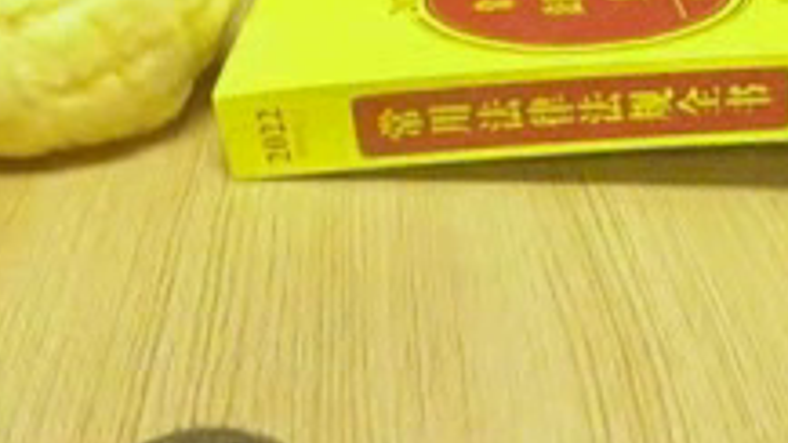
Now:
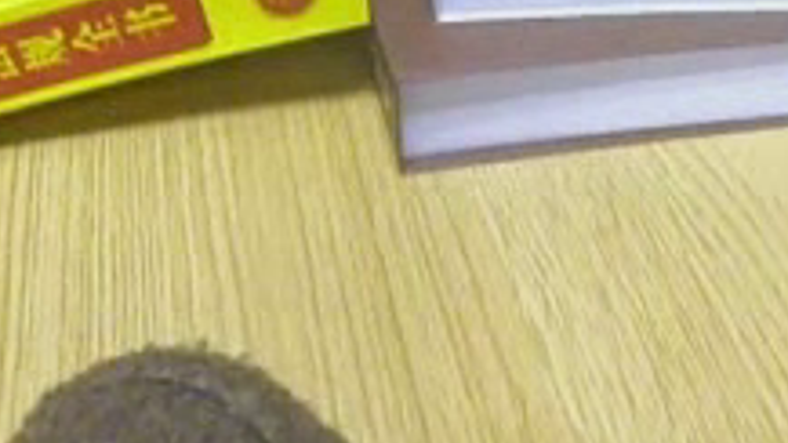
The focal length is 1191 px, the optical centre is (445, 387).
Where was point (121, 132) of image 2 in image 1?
[678, 187]
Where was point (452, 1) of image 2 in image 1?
out of view
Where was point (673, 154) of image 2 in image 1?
out of view
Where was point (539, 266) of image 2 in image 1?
out of view
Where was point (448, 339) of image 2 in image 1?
out of view
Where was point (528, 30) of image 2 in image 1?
out of view
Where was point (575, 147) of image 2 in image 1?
out of view
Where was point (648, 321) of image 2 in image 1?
out of view
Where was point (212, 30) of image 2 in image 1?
out of view
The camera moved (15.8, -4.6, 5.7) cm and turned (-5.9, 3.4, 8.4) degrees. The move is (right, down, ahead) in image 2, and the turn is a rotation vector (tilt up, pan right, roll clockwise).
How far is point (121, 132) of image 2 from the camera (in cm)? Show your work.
Match in image 1: (678, 187)
Lens distortion: too large to triangulate
Depth ≈ 39.1 cm
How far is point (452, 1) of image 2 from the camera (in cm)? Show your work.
Match in image 1: out of view, so can't triangulate
Depth ≈ 34.6 cm
